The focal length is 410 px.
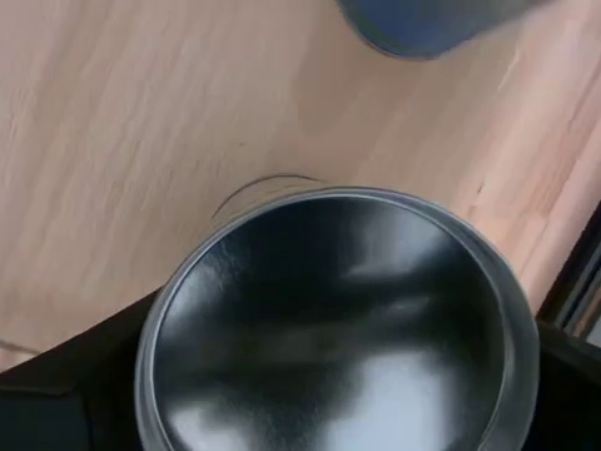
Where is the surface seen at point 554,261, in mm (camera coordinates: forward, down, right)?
(368, 31, 221)

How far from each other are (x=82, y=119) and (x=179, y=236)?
0.177ft

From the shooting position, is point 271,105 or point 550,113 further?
point 550,113

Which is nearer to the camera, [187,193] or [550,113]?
[187,193]

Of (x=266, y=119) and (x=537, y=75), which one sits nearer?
(x=266, y=119)

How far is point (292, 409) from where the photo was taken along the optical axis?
0.076 metres

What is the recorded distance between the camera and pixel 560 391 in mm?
68

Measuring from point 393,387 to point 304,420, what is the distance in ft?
0.059

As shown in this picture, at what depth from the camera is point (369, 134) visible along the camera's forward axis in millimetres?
165

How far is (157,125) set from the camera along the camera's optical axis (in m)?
0.146

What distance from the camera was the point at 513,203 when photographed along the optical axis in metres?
0.350

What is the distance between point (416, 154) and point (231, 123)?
0.683 ft

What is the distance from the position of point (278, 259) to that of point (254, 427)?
3.1cm

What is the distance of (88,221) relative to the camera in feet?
0.475

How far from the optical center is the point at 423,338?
80 millimetres

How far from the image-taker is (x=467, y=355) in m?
0.081

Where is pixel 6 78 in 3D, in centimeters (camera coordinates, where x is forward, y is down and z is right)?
(13.2, -5.0, -10.1)

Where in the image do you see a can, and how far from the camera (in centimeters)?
(334, 328), 7.9 centimeters
